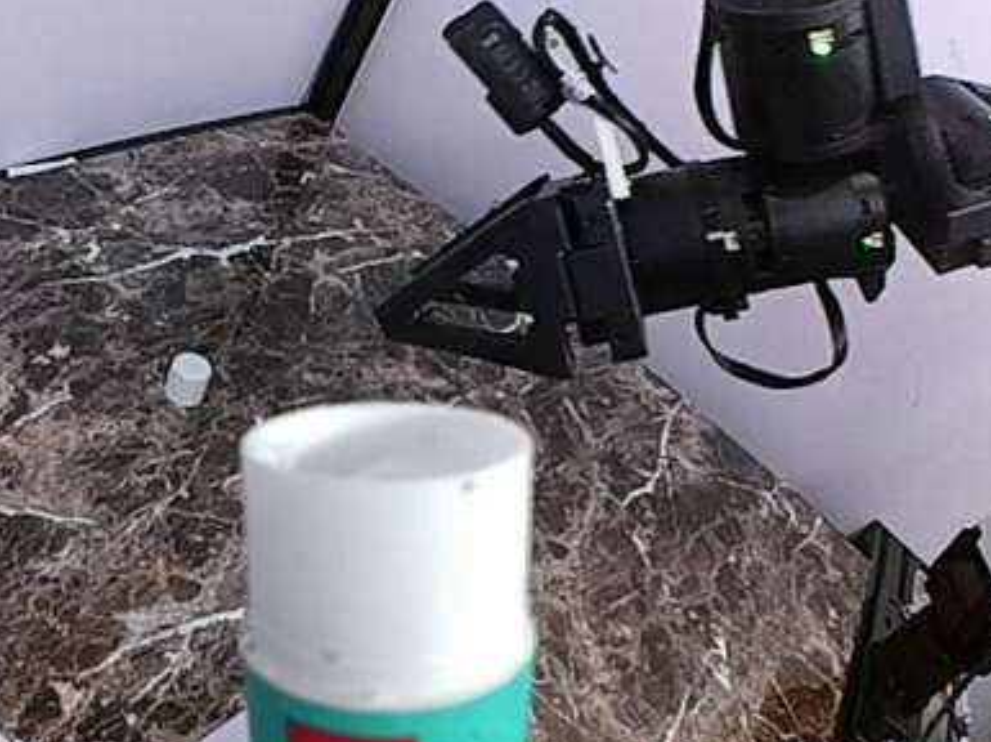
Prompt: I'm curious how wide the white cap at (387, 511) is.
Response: It's about 20 millimetres across.

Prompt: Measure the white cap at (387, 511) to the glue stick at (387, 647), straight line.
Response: About 10 millimetres apart.

